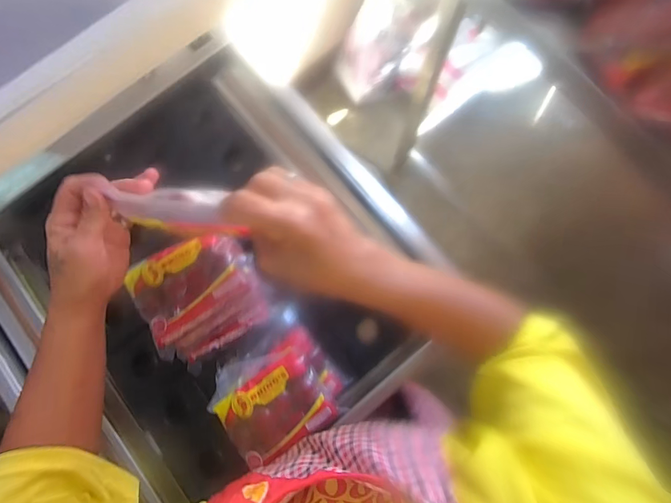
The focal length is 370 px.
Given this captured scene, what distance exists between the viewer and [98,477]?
0.335 m

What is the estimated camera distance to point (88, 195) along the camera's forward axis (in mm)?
301

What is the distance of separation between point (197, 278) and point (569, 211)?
1.056 meters

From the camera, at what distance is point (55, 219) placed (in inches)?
12.15

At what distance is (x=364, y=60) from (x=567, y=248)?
890 mm

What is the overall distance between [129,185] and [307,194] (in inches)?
7.08

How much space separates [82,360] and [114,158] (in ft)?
1.218

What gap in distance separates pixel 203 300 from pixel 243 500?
22.1 cm

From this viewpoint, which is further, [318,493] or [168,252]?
[168,252]

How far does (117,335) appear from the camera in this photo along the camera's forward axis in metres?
0.536

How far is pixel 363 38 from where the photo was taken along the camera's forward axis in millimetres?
1206

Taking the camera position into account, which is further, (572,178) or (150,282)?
(572,178)

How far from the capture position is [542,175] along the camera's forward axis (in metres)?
1.174

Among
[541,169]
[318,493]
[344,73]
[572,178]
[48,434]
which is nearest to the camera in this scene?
[318,493]

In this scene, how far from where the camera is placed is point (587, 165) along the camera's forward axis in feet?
3.266

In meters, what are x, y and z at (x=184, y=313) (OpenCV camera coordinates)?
(-0.181, 0.074, 0.437)

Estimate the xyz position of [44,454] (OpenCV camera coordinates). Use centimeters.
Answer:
(-24.6, 17.2, 30.9)

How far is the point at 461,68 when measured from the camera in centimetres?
140.3

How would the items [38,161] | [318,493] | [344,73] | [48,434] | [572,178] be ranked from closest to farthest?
1. [318,493]
2. [48,434]
3. [38,161]
4. [572,178]
5. [344,73]

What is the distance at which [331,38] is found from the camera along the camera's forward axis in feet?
4.197

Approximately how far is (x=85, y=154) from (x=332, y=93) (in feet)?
3.278

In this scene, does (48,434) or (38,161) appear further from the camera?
(38,161)

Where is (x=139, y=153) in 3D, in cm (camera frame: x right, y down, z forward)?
(-32.1, -16.0, 59.7)
